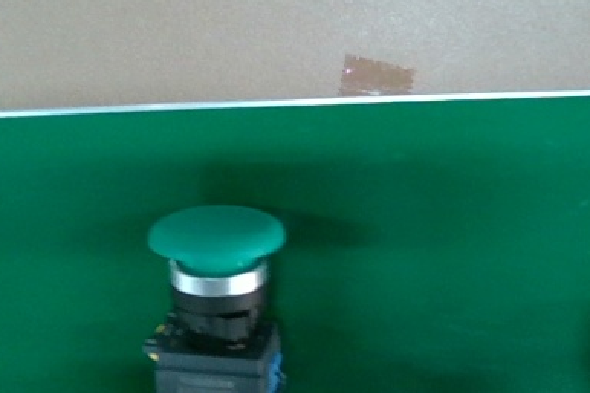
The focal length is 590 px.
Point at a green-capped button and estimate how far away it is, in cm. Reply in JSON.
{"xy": [216, 240], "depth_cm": 17.4}
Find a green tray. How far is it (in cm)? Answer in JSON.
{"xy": [460, 263], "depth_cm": 18.9}
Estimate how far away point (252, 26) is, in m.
0.243
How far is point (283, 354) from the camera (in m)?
0.198
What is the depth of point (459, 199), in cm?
18.4
